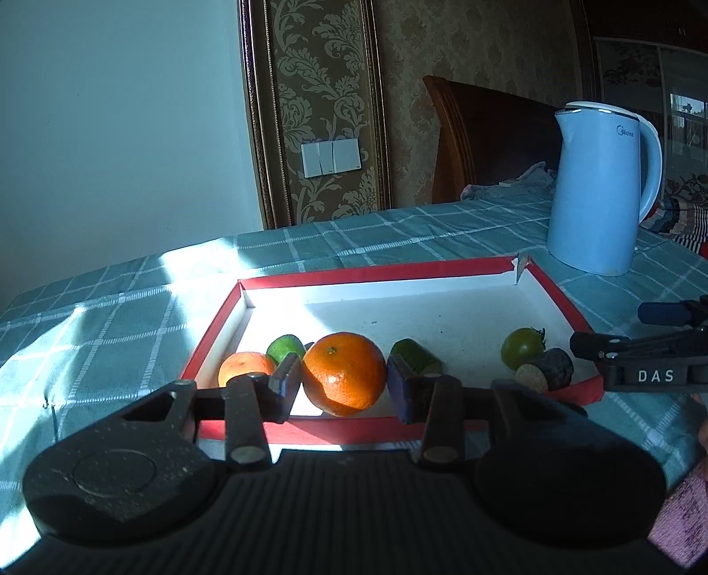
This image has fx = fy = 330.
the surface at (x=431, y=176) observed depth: 44.8 in
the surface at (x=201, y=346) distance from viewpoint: 9.8 in
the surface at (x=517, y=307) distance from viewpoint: 12.1 in
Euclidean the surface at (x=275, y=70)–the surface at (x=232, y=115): 6.1 in
